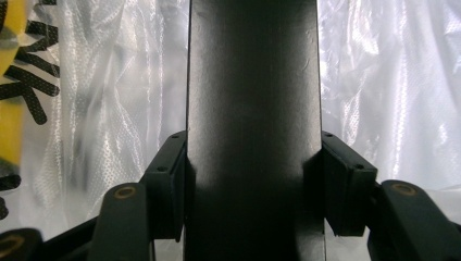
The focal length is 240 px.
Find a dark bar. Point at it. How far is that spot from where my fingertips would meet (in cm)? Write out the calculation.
Where the fingertips would meet: pixel (248, 144), depth: about 11.2 cm
Dark bar: pixel (252, 109), depth: about 8.4 cm
Forward = object depth - fingertip depth = 8.4 - 11.2 = -2.8 cm
Right of the fingertips: about -0.1 cm
Down from the fingertips: about -1.4 cm
Straight-line distance = sqrt(forward^2 + right^2 + down^2) = sqrt((-2.8)^2 + (-0.1)^2 + (-1.4)^2) = 3.1 cm
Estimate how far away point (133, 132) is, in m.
0.12
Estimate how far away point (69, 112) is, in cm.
11.3
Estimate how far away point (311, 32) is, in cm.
8.8
